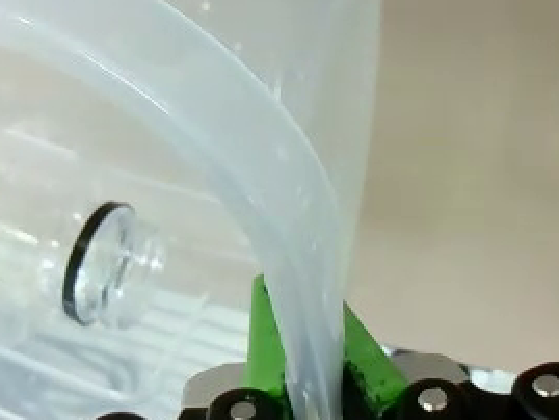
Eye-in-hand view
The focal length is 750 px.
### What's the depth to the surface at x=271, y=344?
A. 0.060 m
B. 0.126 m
B. 0.126 m

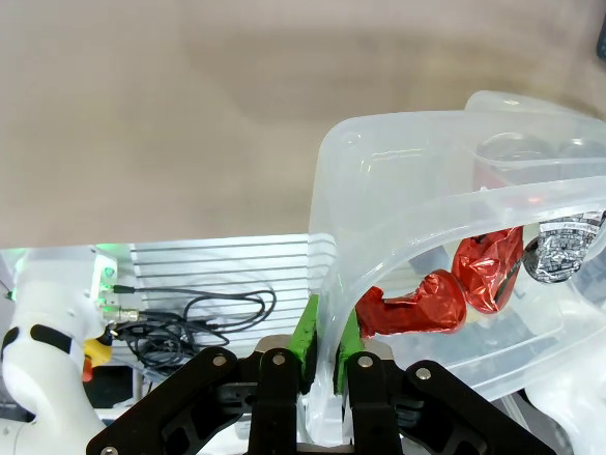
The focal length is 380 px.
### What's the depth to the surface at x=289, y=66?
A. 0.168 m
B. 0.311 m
B. 0.311 m

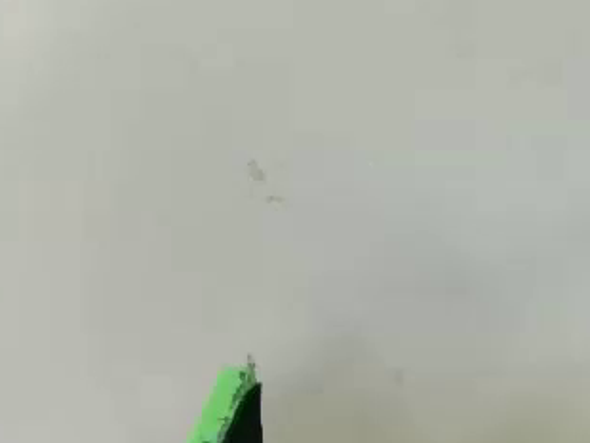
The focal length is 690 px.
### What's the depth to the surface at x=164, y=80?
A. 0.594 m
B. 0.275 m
B. 0.275 m

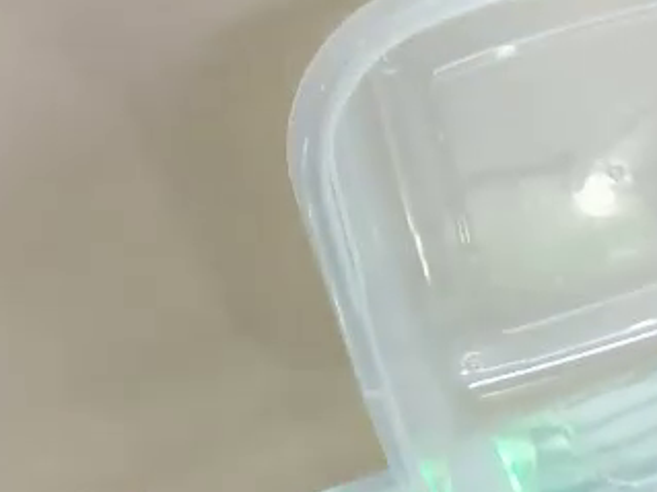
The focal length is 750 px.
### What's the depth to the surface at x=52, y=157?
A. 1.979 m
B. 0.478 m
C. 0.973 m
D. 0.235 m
D. 0.235 m

